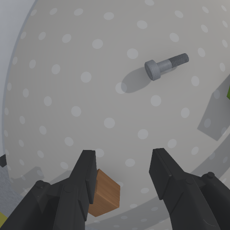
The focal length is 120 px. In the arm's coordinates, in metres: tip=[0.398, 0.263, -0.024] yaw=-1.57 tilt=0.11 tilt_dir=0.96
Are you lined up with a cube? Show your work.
Cube: pixel (104, 195)
Going straight down, the gripper lands at: (123, 132)
Error right in the image ~ -0.020 m
Error up in the image ~ -0.069 m
Image right, in the arm's axes = (cos(yaw), sin(yaw)) = (cos(-1.57), sin(-1.57)) = (0.001, -1.000)
Image up, in the arm's axes = (-sin(yaw), cos(yaw)) = (1.000, 0.001)
Move = error right * image right + error up * image up = -0.020 * (0.001, -1.000) + (-0.069) * (1.000, 0.001) = (-0.069, 0.020) m
New position = tip + move = (0.398, 0.263) + (-0.069, 0.020) = (0.329, 0.283) m
Length of the move = sqrt((-0.069)**2 + 0.020**2) = 0.072 m
Lined up (within 0.02 m)? 0.072 >= 0.02, so no
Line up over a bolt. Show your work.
Bolt: pixel (163, 66)
Going straight down, the gripper lands at: (123, 132)
Error right in the image ~ 0.045 m
Error up in the image ~ 0.081 m
Image right, in the arm's axes = (cos(yaw), sin(yaw)) = (cos(-1.57), sin(-1.57)) = (0.001, -1.000)
Image up, in the arm's axes = (-sin(yaw), cos(yaw)) = (1.000, 0.001)
Move = error right * image right + error up * image up = 0.045 * (0.001, -1.000) + 0.081 * (1.000, 0.001) = (0.081, -0.045) m
New position = tip + move = (0.398, 0.263) + (0.081, -0.045) = (0.479, 0.218) m
Length of the move = sqrt(0.081**2 + (-0.045)**2) = 0.093 m
Lined up before the move (within 0.02 m)? 0.093 >= 0.02, so no
